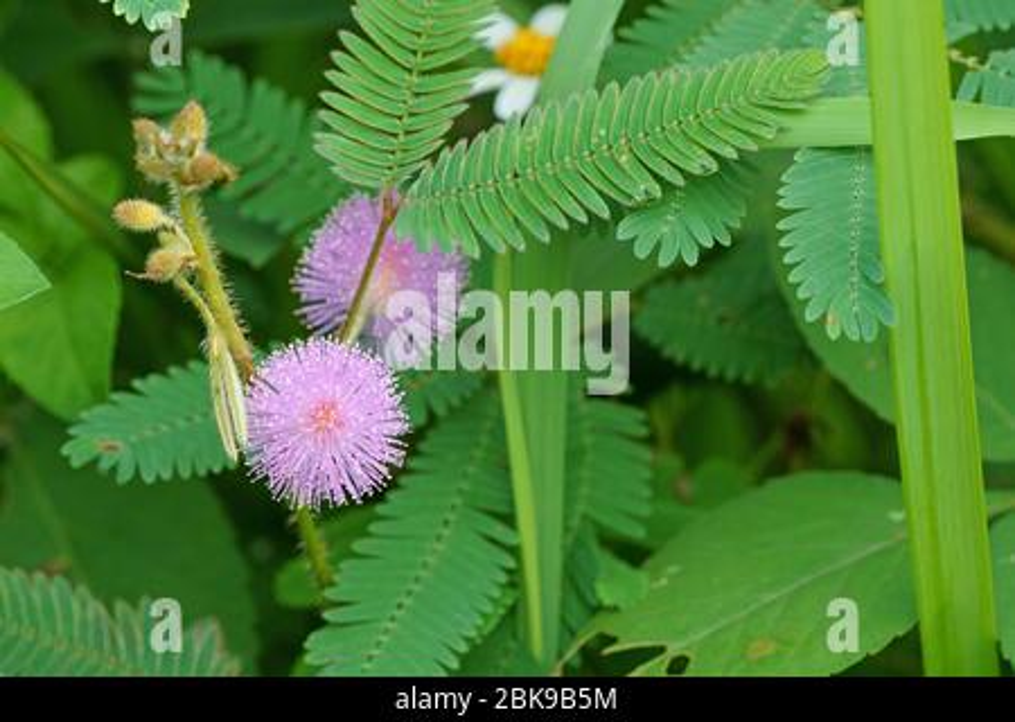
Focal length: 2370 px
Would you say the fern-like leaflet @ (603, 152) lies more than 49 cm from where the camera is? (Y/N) N
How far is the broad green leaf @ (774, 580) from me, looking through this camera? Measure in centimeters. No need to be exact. The distance between the lens and the broad green leaf @ (774, 580) is 29 cm.
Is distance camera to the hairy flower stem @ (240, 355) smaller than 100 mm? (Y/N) N
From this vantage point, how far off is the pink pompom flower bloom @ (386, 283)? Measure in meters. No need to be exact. Looking through the camera, the pink pompom flower bloom @ (386, 283) is about 0.28 m away.
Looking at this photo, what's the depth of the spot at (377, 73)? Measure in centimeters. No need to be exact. The spot at (377, 73) is at a depth of 27 cm.
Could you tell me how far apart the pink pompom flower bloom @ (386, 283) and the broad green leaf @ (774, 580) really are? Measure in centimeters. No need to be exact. The distance from the pink pompom flower bloom @ (386, 283) to the broad green leaf @ (774, 580) is 6 cm.
